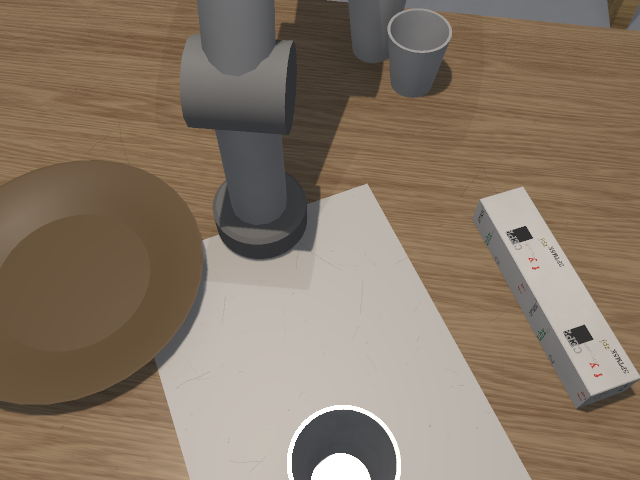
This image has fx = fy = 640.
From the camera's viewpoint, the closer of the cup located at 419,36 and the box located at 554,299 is the box.
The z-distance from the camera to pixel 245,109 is 0.445 metres.
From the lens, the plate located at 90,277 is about 0.595 metres away.
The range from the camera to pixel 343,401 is 0.539 metres.
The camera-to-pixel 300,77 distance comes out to 0.731 metres.
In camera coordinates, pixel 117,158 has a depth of 0.672 metres.
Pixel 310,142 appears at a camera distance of 0.682 metres.
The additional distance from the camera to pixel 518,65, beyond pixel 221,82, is 0.302 metres.
